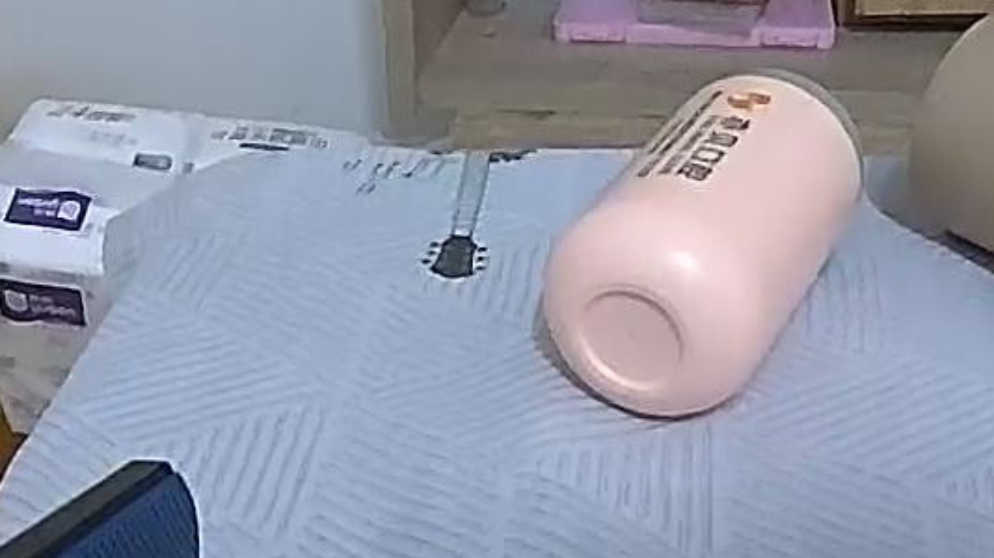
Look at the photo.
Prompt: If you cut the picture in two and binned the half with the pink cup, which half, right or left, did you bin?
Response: right

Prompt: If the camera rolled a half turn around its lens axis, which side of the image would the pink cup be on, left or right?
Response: left

